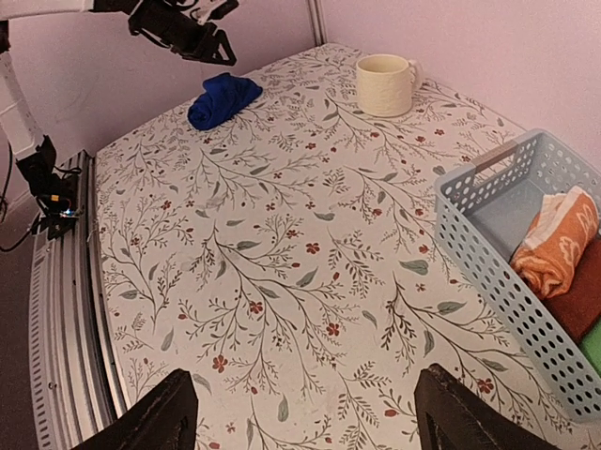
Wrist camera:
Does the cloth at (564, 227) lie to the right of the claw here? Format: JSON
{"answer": true}
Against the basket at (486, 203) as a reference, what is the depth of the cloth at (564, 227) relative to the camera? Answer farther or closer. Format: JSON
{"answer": "closer"}
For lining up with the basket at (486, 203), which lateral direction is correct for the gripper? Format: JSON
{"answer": "right"}
